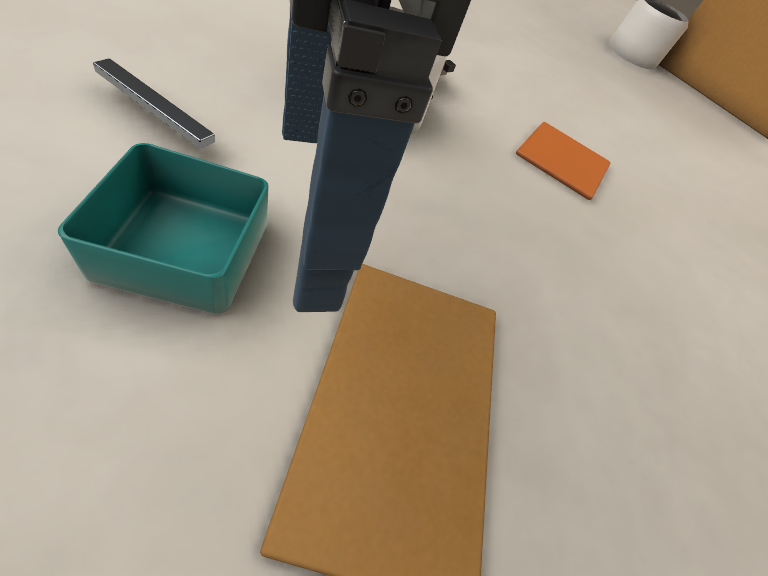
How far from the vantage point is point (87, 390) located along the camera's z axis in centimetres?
24.6

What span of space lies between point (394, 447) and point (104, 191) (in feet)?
0.88

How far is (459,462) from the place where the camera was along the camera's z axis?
0.27 m

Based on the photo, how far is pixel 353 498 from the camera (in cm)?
24.4

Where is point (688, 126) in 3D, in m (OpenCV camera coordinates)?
(0.579, -0.307, 0.759)

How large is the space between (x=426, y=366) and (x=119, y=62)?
0.45 metres

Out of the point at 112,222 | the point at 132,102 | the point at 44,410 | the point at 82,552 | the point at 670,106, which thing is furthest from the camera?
the point at 670,106

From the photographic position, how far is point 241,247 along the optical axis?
28.3cm

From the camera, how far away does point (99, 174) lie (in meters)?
0.34

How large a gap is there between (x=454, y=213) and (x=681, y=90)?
79.7 centimetres

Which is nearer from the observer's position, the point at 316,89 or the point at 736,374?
the point at 316,89

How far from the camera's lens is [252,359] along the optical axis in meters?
0.28

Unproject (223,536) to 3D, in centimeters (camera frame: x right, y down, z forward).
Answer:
(-9.0, 13.9, 22.3)

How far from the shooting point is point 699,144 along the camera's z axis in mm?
723

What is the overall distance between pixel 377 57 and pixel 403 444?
0.24m

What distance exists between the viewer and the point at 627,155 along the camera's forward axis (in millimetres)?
622

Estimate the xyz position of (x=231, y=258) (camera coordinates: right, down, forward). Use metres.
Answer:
(-0.102, -0.020, 0.268)

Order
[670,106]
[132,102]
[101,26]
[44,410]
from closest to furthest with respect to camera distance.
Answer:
1. [44,410]
2. [132,102]
3. [101,26]
4. [670,106]

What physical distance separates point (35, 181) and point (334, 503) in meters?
0.34

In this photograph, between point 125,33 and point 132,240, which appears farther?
point 125,33

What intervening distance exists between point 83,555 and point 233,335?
0.462 feet

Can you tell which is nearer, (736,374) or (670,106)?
(736,374)

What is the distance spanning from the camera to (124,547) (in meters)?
0.21
